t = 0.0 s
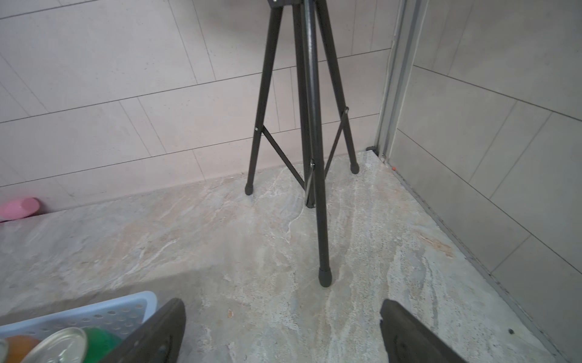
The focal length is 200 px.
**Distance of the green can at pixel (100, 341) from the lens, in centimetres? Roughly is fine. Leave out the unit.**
18

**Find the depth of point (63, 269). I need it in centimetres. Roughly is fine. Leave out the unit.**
38

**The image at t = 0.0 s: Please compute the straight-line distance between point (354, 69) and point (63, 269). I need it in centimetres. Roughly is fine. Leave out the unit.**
67

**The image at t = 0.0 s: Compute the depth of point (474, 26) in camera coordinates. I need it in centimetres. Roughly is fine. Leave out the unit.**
27

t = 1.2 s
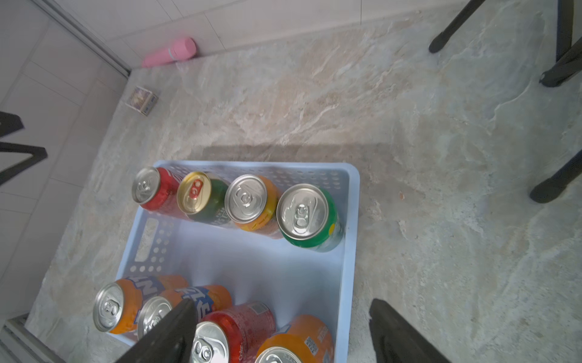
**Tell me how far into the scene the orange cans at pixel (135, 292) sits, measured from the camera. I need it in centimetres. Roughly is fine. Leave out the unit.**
27

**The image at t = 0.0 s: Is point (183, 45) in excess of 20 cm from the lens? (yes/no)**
yes

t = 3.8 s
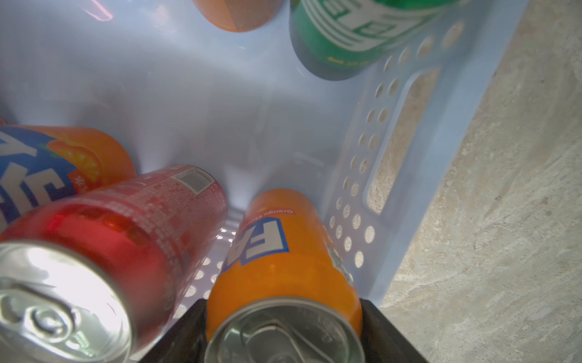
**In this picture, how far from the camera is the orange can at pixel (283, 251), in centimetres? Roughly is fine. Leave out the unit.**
8

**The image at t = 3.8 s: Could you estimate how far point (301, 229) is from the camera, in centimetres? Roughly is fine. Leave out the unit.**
10

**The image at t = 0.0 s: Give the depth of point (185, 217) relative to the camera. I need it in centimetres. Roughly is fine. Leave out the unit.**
43

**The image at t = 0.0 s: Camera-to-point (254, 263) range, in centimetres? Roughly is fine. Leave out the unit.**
33

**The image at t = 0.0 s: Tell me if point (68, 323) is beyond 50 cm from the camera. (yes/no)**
no

